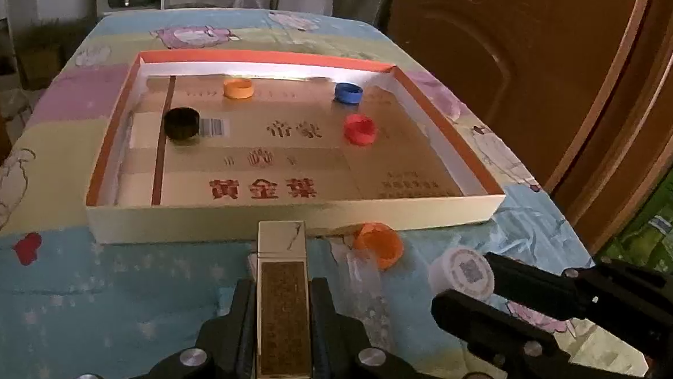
For my depth test, please say which of the blue cap @ 348,94 and the shallow cardboard tray @ 288,165 is the farther object. Answer: the blue cap
Does the black cap @ 180,125 measure wider than 0.6 inches across? (Y/N) Answer: Y
Who is nearer to the camera, the orange cap @ 238,87 or the cartoon-print cloth @ 104,285? Answer: the cartoon-print cloth
